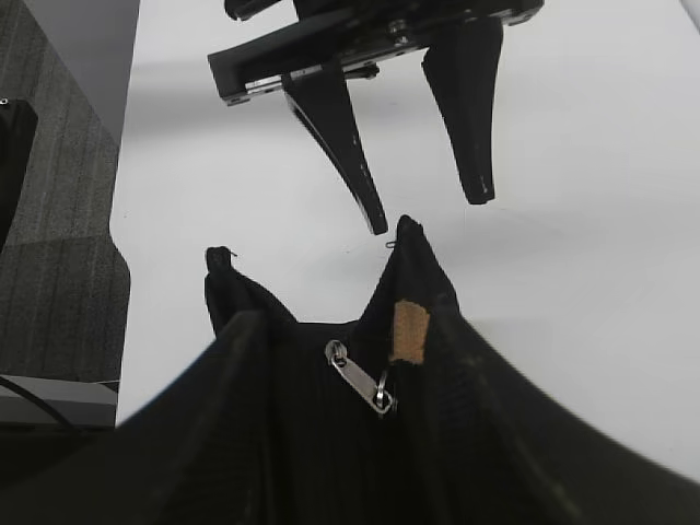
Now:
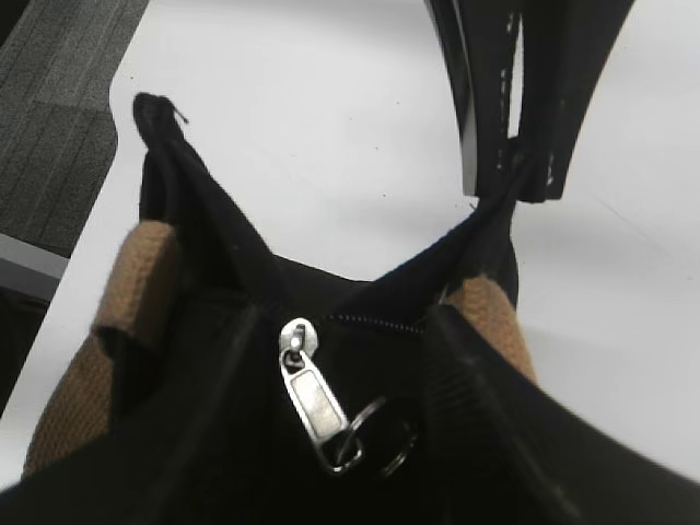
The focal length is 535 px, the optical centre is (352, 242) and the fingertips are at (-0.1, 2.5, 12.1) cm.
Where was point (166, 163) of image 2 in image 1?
[237, 285]
